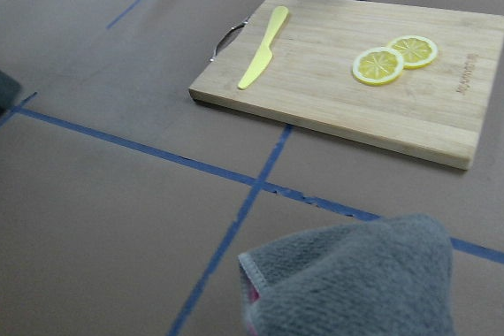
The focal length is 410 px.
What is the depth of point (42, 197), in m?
0.46
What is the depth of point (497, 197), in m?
0.35
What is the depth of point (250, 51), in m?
0.55
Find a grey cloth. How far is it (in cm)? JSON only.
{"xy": [373, 279], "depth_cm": 16.0}
